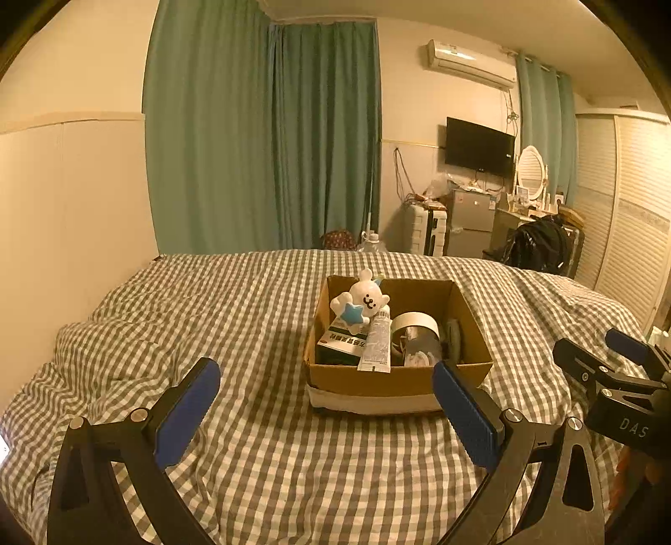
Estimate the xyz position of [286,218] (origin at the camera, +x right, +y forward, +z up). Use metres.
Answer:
(-0.362, 2.279, 0.622)

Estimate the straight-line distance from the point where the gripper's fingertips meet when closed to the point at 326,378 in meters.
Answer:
0.143

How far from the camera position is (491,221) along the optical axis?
171.6 centimetres

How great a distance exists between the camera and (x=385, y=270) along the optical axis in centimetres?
60.1

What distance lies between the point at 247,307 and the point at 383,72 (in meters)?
2.322

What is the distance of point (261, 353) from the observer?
393 millimetres

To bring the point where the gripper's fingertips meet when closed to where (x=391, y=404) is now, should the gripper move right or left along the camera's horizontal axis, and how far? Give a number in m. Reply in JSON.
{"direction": "right", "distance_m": 0.076}

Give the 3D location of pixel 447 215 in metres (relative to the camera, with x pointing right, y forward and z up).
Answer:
(0.938, 1.789, 0.548)

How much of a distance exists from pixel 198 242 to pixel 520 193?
253.3 centimetres

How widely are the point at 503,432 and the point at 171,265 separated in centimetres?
78.3

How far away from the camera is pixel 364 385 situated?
25.7cm

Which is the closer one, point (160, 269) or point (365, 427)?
point (365, 427)

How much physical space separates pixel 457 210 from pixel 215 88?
1.790 m

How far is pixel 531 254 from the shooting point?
3.528 ft

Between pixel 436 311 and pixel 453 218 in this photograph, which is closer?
pixel 436 311

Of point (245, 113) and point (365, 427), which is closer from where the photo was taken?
point (365, 427)

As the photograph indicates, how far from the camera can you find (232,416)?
0.280 meters

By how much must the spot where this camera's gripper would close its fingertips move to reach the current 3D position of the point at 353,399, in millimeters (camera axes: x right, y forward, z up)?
(31, 141, -92)

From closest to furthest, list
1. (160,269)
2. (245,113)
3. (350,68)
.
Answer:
(160,269), (245,113), (350,68)

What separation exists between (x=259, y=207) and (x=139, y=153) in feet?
4.242

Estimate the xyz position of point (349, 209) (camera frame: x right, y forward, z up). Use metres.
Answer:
(0.213, 2.325, 0.713)

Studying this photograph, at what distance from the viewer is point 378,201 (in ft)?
7.089

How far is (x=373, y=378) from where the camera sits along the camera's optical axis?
0.822 ft

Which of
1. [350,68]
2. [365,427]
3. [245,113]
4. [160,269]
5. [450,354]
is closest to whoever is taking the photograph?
[365,427]

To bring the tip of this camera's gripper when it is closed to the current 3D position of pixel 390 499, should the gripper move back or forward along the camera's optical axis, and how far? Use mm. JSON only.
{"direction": "forward", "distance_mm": 60}

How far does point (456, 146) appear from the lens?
1775mm

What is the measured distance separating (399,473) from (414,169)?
224.5 cm
